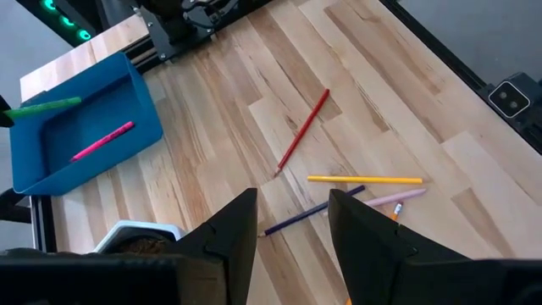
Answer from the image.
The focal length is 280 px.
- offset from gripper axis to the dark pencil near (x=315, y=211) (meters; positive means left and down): -0.052, 0.161
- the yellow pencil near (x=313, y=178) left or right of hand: right
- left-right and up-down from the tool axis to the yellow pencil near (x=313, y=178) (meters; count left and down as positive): -0.052, 0.122
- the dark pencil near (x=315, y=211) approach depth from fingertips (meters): 0.256
